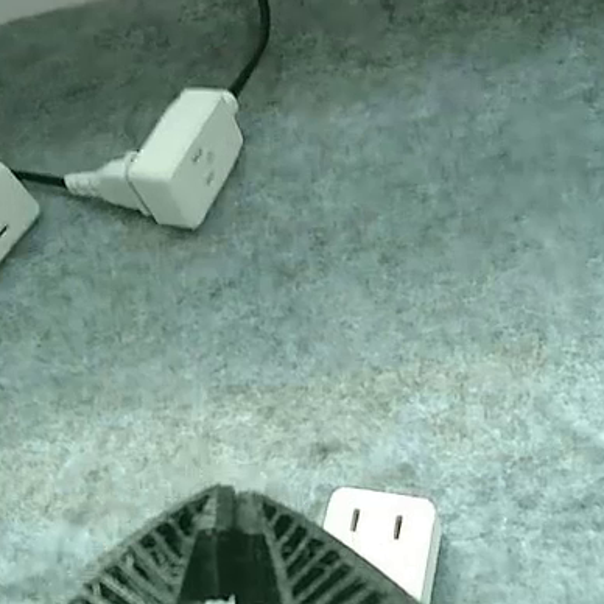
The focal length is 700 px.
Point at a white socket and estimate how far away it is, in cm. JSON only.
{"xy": [380, 534], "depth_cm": 20.3}
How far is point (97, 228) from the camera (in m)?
0.308
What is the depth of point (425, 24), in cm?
32.4
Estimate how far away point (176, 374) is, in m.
0.264
